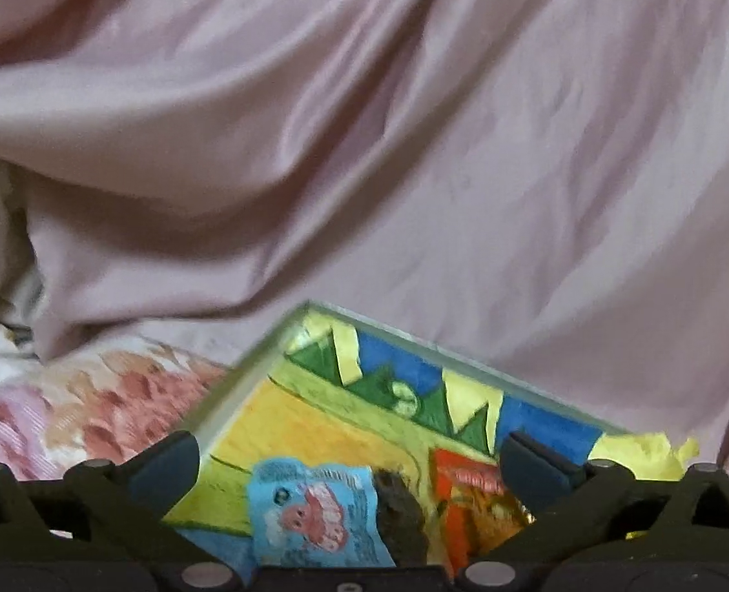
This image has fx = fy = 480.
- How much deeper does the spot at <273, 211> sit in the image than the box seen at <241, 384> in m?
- 0.094 m
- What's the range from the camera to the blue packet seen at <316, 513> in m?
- 0.205 m
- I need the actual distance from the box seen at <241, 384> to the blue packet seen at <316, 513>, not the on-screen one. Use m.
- 0.095 m
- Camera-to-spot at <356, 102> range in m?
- 0.332 m
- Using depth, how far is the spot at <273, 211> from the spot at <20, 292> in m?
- 0.208 m
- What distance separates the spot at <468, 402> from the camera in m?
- 0.364 m
